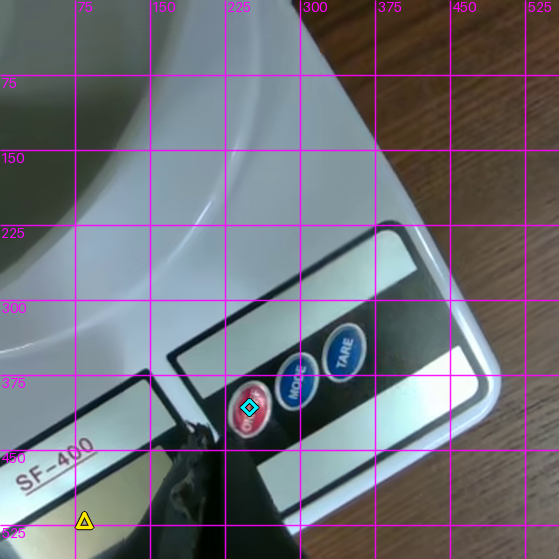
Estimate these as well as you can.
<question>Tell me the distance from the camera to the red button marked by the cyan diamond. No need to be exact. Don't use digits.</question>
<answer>thirteen centimetres</answer>
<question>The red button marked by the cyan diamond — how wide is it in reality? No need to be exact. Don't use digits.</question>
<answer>one centimetre</answer>
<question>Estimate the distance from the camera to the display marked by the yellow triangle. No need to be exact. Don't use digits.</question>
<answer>thirteen centimetres</answer>
